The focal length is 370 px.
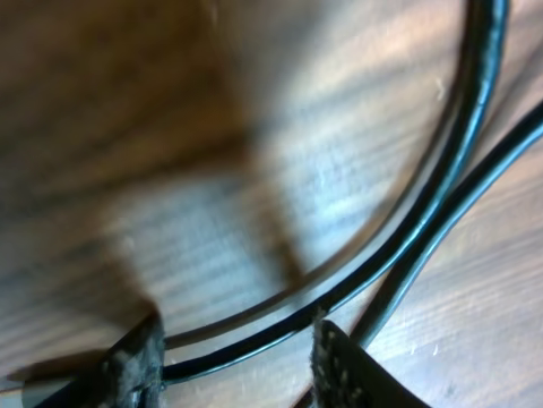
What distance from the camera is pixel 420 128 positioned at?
0.08m

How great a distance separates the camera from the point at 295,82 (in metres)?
0.07

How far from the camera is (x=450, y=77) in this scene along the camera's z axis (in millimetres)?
75

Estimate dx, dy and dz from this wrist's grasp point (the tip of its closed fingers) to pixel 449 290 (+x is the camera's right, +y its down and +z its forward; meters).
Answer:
(0.063, -0.007, 0.023)

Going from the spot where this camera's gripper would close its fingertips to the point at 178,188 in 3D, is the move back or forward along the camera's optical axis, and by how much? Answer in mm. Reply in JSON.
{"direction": "back", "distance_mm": 21}

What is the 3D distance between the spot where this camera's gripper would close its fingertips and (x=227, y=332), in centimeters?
1.0

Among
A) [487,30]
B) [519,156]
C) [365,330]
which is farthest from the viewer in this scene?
[365,330]

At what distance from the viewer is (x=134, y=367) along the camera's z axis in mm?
68

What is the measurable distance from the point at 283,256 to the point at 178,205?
0.099ft

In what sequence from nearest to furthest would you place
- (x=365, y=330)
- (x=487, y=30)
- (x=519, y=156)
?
(x=487, y=30) → (x=519, y=156) → (x=365, y=330)

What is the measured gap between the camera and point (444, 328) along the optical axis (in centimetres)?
13.0

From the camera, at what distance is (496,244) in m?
0.11

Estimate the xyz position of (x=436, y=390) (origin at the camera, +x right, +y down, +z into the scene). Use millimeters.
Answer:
(68, 78, 158)

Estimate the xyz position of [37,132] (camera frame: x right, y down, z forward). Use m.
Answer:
(-0.041, -0.012, 0.060)

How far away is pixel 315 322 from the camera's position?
99mm

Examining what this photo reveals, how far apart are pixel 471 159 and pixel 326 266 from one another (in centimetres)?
4.3

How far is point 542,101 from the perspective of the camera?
8.4 centimetres

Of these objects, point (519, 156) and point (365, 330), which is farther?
point (365, 330)

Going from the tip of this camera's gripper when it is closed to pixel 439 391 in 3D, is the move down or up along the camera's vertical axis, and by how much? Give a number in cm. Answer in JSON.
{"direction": "down", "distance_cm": 4.5}

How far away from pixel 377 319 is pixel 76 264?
84 mm

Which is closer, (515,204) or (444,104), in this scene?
(444,104)

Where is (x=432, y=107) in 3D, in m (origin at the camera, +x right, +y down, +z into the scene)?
(0.033, -0.020, 0.078)

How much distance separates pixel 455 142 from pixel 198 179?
0.06 meters

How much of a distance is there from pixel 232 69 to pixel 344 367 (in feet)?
0.19

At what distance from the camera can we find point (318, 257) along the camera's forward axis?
0.10 m
